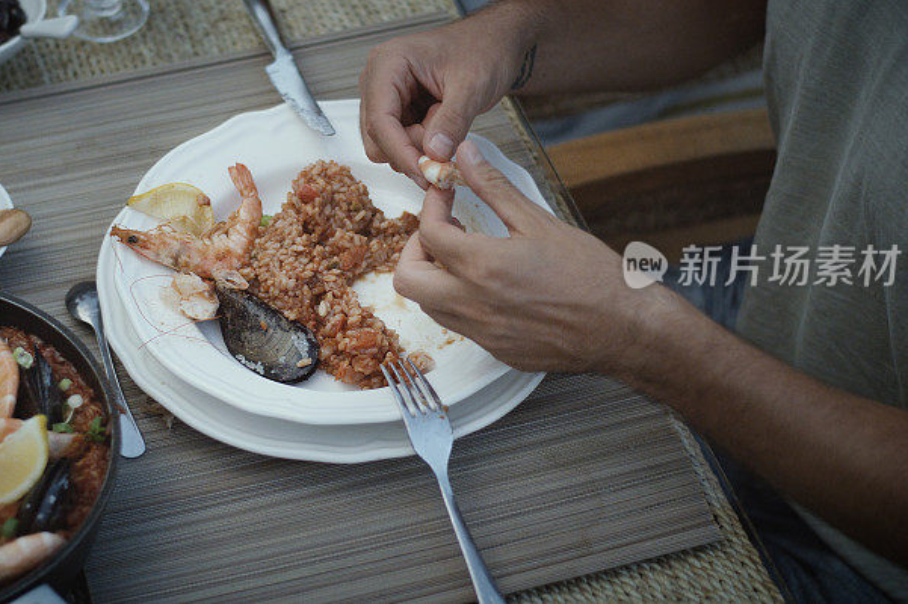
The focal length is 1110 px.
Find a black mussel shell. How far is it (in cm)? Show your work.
Position in the image: (266, 337)
Opposite edges: (215, 290), (313, 372)
Size in the image = sqrt((313 - 215)^2 + (372 - 290)^2) = 128 px
Real size ≈ 8.0 cm
Depth = focal length * real size / size in the image = 1110 * 8.0 / 128 = 69.4 cm
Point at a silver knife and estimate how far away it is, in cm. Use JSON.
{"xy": [284, 64], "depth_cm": 87.1}
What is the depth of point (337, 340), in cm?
69.8
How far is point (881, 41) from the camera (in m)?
0.717
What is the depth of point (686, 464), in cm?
68.2
